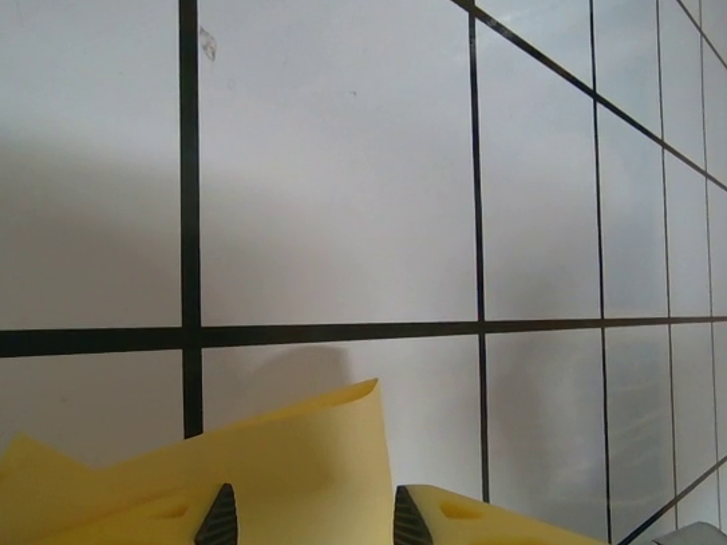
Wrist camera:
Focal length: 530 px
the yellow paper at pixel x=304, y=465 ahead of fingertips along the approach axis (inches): 0.7
